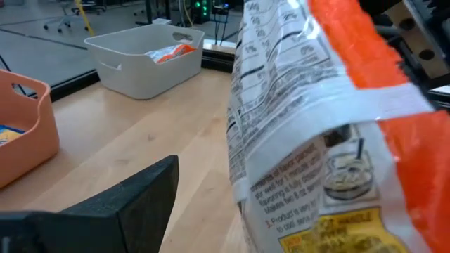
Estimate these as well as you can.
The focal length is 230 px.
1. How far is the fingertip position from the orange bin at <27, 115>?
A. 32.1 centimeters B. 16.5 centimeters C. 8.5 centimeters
A.
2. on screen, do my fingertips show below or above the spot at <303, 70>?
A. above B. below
B.
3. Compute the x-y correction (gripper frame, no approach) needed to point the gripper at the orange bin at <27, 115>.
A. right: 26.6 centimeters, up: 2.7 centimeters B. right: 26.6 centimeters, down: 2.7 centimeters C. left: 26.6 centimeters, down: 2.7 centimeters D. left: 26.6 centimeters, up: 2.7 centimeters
C.
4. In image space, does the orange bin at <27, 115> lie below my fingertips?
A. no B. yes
A.
